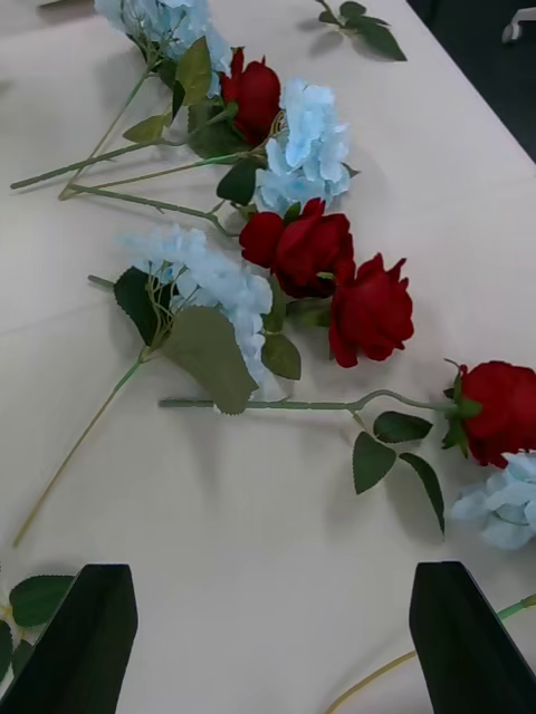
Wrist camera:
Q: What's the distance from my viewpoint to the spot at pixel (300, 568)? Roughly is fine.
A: 333 millimetres
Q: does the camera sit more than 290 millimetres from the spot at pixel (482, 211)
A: Yes
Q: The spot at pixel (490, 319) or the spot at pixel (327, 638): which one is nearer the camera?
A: The spot at pixel (327, 638)
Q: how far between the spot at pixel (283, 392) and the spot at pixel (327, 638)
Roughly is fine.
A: 190 millimetres
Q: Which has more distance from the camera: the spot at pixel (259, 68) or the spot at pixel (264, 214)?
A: The spot at pixel (259, 68)
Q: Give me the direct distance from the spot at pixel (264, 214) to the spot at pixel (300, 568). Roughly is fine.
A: 293 millimetres
